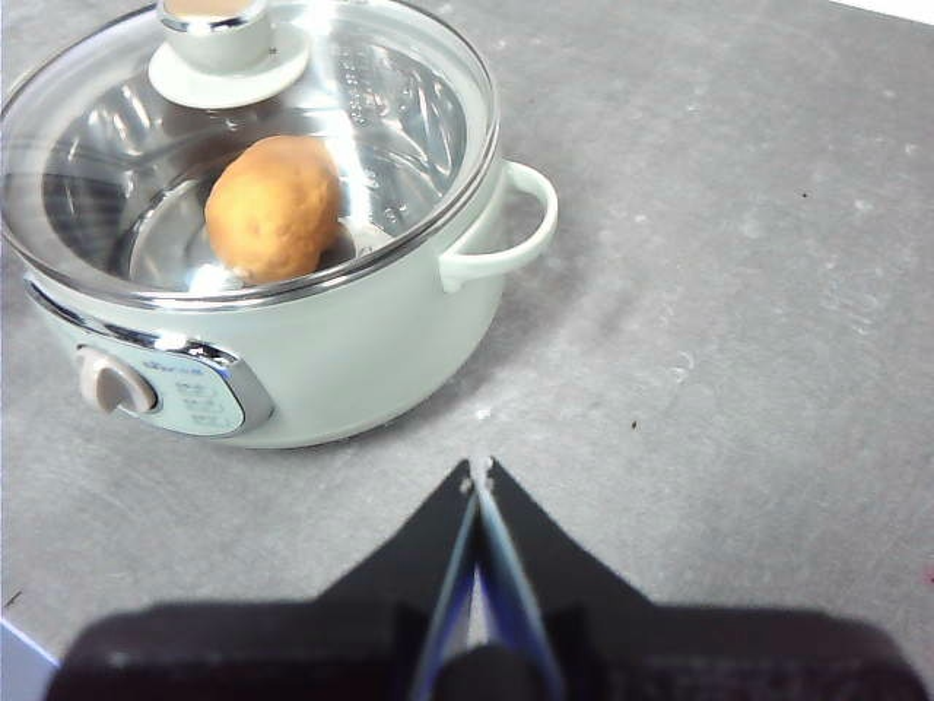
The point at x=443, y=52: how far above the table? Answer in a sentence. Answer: The point at x=443, y=52 is 131 mm above the table.
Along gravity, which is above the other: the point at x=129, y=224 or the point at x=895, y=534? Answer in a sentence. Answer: The one that's higher is the point at x=129, y=224.
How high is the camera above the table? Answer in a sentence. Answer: The lens's height over the table is 331 mm.
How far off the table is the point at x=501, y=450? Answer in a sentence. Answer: Measured up from the table, the point at x=501, y=450 is at 0 mm.
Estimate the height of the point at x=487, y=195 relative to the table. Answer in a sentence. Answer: Relative to the table, the height of the point at x=487, y=195 is 124 mm.
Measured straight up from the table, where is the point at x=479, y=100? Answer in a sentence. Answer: The point at x=479, y=100 is 132 mm above the table.
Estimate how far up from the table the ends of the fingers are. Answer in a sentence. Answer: The fingertips are 207 mm off the table.
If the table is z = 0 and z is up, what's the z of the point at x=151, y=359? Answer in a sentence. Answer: Relative to the table, the height of the point at x=151, y=359 is 108 mm.
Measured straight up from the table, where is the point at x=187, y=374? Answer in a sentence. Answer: Measured up from the table, the point at x=187, y=374 is at 101 mm.
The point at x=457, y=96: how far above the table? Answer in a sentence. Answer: The point at x=457, y=96 is 124 mm above the table.
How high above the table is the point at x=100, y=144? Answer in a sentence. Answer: Measured up from the table, the point at x=100, y=144 is at 103 mm.
